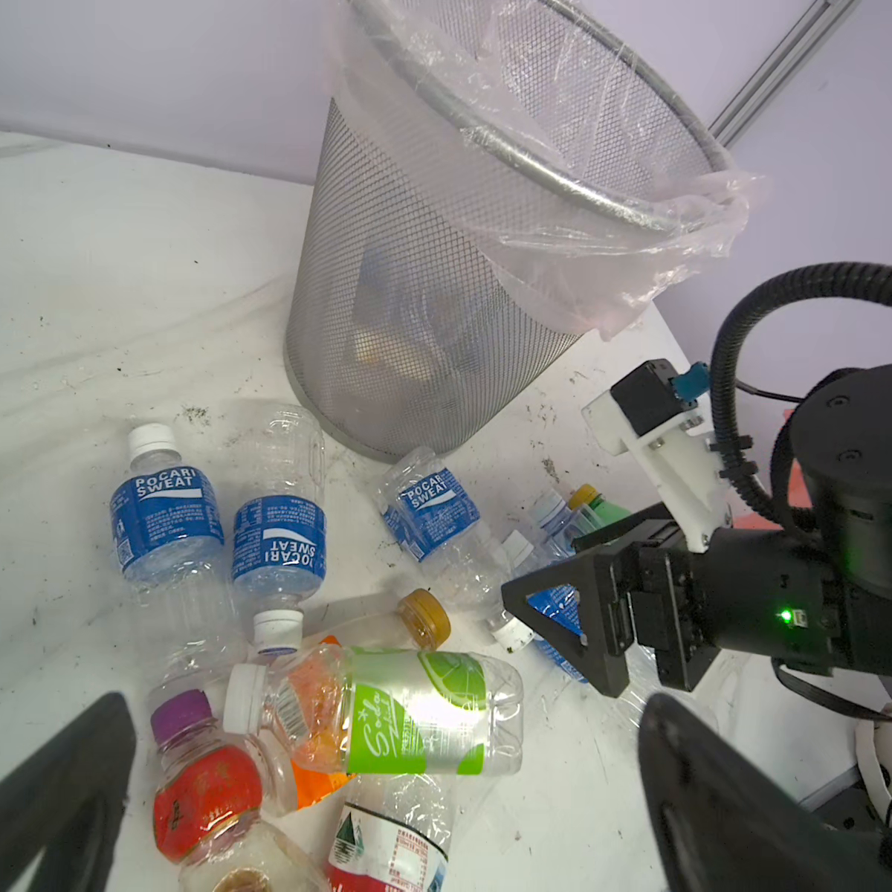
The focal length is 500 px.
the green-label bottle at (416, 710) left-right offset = right: 1.5 cm
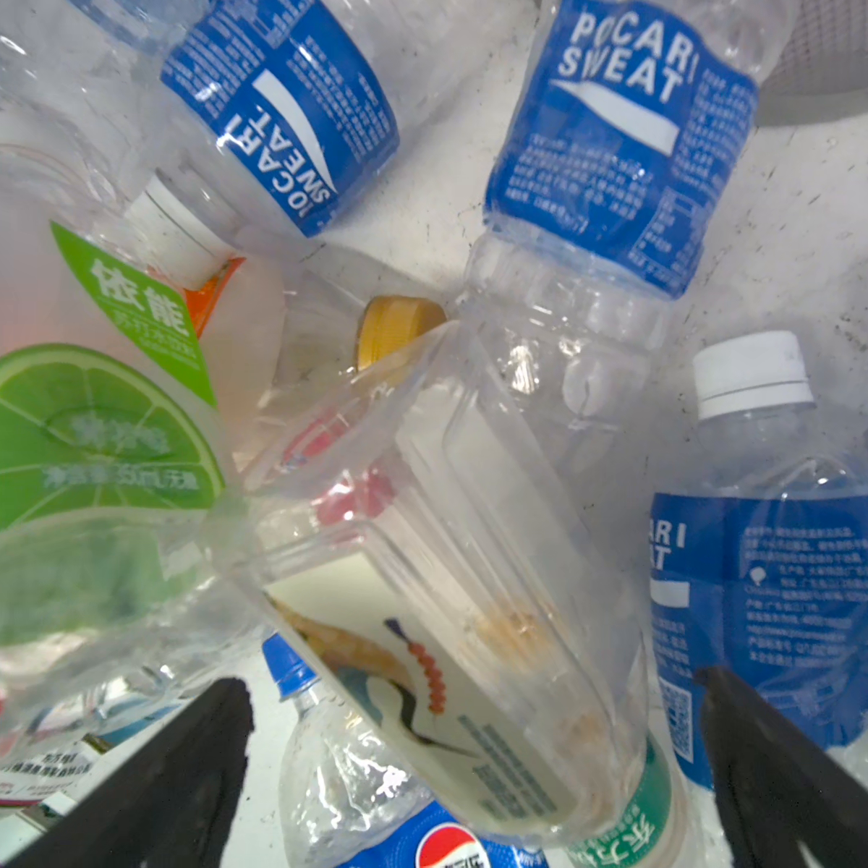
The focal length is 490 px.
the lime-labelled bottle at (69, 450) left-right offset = left: 7.0 cm
